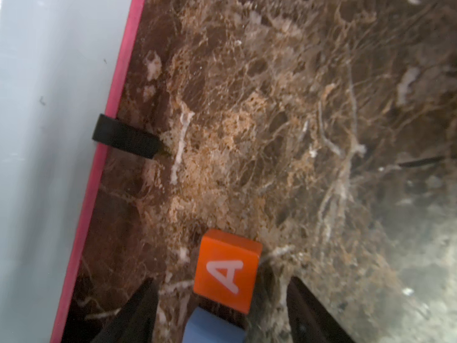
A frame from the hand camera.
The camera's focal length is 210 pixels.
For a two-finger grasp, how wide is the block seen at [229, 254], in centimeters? 3cm
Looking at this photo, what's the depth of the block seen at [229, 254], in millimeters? 103mm
